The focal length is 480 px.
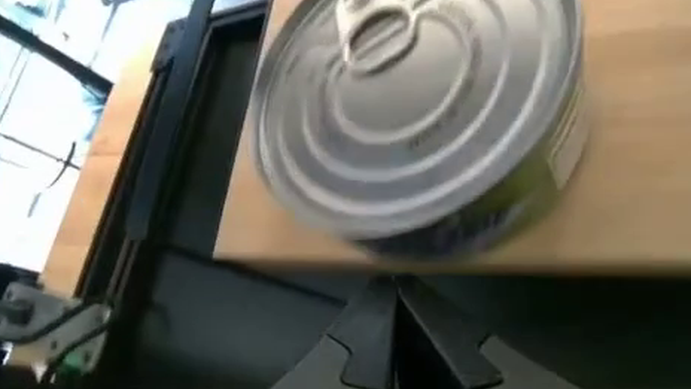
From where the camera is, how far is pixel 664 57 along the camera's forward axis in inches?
4.92

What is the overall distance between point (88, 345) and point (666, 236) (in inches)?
16.53

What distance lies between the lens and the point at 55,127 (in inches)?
102.21

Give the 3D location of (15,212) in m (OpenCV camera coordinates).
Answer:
(-1.797, 0.098, 2.634)

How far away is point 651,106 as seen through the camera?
12.2cm

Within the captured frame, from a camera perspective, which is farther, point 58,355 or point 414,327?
point 58,355

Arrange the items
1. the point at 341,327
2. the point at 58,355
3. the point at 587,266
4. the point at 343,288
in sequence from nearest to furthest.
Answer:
the point at 341,327, the point at 587,266, the point at 343,288, the point at 58,355

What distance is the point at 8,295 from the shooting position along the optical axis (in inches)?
19.80

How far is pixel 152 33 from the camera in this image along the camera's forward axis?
58.5 centimetres

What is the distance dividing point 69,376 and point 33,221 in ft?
8.37

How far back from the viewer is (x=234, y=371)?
34.4cm

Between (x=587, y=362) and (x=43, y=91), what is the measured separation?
9.508 ft

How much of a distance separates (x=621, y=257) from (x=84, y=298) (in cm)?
44.9

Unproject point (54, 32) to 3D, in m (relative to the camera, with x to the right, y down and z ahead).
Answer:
(-1.650, -0.919, 2.774)

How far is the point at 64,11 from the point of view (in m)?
2.83

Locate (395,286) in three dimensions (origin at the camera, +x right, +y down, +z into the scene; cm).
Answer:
(1.0, 1.8, 9.5)

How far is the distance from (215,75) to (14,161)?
2.59 meters

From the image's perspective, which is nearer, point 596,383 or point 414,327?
point 414,327

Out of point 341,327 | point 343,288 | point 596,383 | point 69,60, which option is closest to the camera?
point 341,327

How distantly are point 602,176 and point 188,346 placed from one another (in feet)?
1.12

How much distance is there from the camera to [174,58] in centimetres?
51.4

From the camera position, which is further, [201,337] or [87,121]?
[87,121]

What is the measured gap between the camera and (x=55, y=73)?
2530mm
